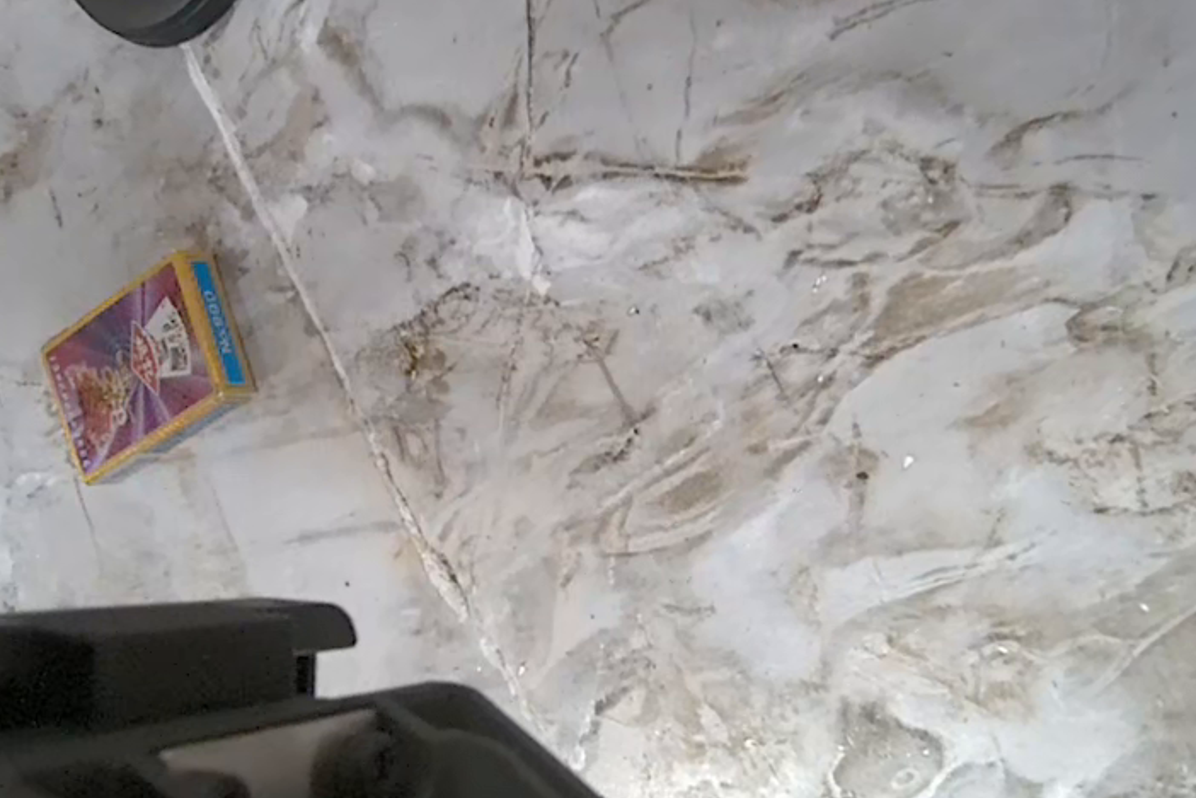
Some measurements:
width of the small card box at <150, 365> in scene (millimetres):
64
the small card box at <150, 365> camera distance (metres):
0.462
